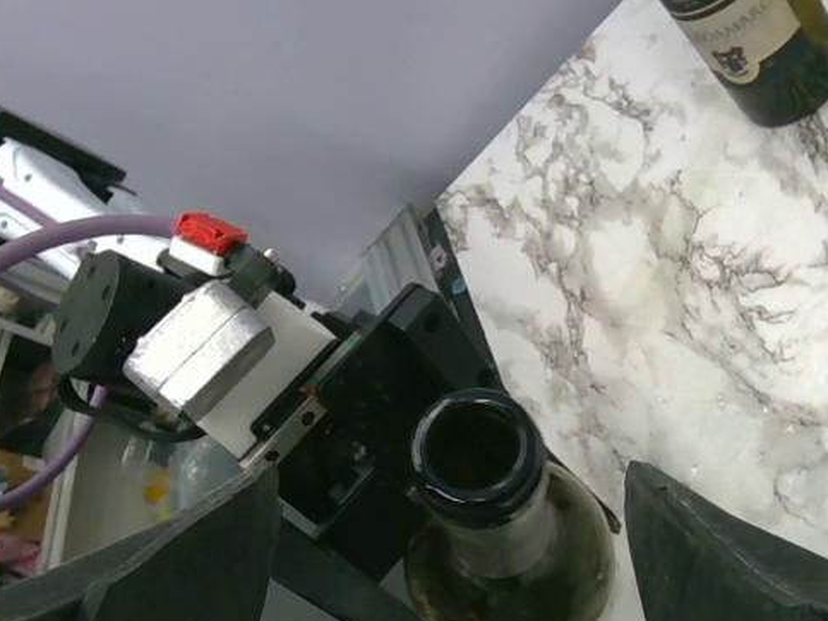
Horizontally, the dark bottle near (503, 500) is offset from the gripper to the right.
